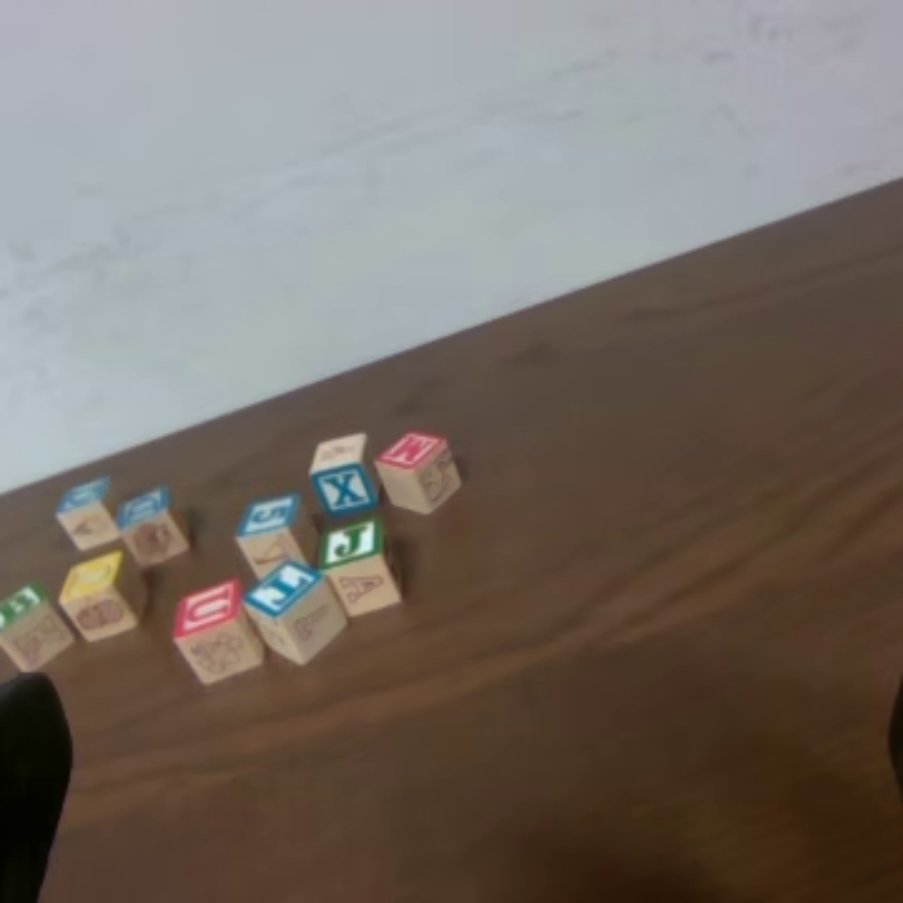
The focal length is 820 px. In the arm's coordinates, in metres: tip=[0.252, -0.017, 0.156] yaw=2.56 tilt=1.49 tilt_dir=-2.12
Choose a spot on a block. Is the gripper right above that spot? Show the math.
Block: pixel (297, 610)
Where the gripper would land: below the image
Gap right in the image ≈ -0.119 m
Gap up in the image ≈ 0.207 m
Image right, in the arm's axes = (cos(yaw), sin(yaw)) = (cos(2.56), sin(2.56)) = (-0.836, 0.549)
Image up, in the arm's axes = (-sin(yaw), cos(yaw)) = (-0.549, -0.836)
Move = gap right · image right + gap up · image up = -0.119 · (-0.836, 0.549) + 0.207 · (-0.549, -0.836) = (-0.014, -0.238) m
Goal = tip + move = (0.252, -0.017) + (-0.014, -0.238) = (0.238, -0.255) m
Length of the move = √((-0.014)² + (-0.238)²) = 0.238 m
Lined up (within 0.02 m)? 0.238 ≥ 0.02, so no
